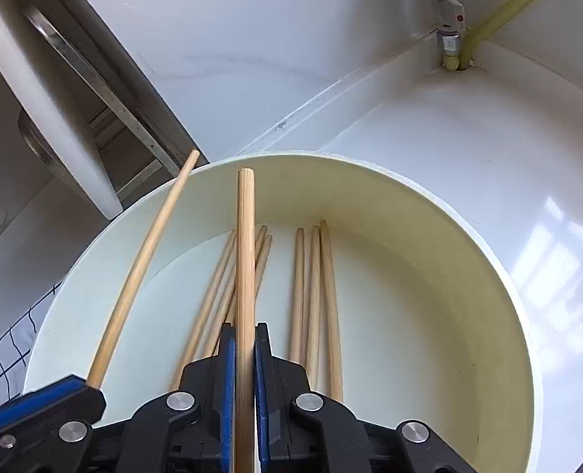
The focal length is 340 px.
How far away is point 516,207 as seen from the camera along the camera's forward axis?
8.41 inches

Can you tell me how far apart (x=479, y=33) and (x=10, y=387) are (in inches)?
24.75

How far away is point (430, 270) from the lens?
0.176 meters

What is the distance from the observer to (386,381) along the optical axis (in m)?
0.162

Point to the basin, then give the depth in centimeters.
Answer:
(487, 300), 13.1 centimeters

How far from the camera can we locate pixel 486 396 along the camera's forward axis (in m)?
0.134

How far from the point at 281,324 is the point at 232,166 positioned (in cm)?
10.2

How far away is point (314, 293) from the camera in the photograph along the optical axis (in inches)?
7.74

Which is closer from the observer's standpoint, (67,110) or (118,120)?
(67,110)

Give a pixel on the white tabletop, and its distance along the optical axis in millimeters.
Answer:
(514, 168), 231 millimeters

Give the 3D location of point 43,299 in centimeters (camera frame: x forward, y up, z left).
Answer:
(28.1, -6.3, 25.7)

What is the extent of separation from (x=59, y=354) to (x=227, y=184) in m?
0.173

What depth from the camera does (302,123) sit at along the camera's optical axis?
0.275 meters

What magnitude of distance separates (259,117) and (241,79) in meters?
0.038

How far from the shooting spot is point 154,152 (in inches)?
10.23

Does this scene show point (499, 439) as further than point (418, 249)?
No

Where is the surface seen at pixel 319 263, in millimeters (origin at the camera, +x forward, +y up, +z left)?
(209, -17, -18)

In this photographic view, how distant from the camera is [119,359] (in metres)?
0.216

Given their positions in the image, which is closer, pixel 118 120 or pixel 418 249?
pixel 418 249
